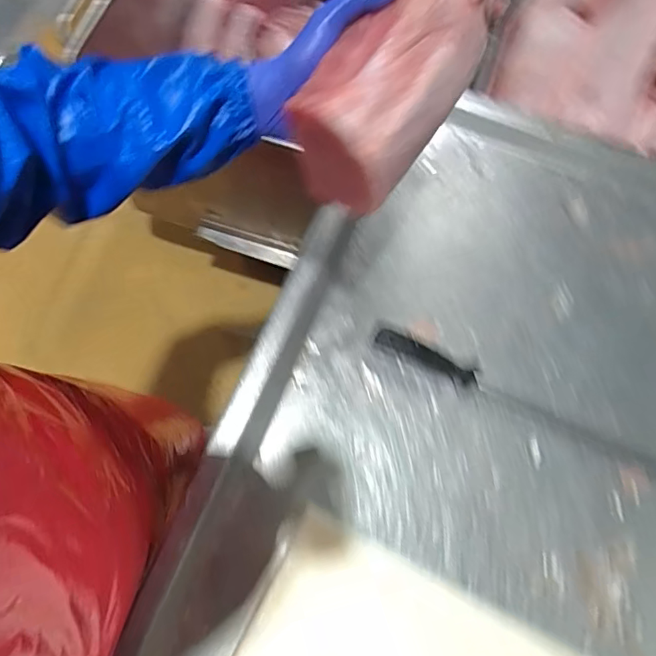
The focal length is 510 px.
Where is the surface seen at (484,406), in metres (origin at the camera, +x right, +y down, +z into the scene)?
(0.169, 0.084, 0.586)

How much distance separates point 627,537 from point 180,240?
1.24m

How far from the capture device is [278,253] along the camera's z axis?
1219mm

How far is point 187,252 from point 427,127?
118.8 cm

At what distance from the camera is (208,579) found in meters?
0.52

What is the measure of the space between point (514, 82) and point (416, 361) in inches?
23.29

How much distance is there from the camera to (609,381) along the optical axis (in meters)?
0.63

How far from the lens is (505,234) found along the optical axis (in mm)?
662

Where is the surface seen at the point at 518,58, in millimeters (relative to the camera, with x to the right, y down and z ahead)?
(326, -468, 906)

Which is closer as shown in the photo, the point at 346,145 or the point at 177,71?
the point at 346,145

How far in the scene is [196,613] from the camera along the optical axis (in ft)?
1.66

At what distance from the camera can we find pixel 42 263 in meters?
1.37

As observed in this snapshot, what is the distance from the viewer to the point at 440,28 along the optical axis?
0.36m

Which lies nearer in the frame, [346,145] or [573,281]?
[346,145]

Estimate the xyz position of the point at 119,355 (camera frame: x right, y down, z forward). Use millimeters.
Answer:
(-577, 75, 1371)

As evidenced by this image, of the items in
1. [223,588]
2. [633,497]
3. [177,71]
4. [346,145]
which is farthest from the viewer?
[633,497]

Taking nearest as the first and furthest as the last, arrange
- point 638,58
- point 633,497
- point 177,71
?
point 177,71, point 633,497, point 638,58

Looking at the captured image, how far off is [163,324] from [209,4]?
854 millimetres

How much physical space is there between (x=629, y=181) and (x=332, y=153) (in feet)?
1.63

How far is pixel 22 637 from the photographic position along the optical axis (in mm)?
250

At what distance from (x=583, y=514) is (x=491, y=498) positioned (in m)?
0.09

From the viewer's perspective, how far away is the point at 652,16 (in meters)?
0.87

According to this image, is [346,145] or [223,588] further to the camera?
[223,588]
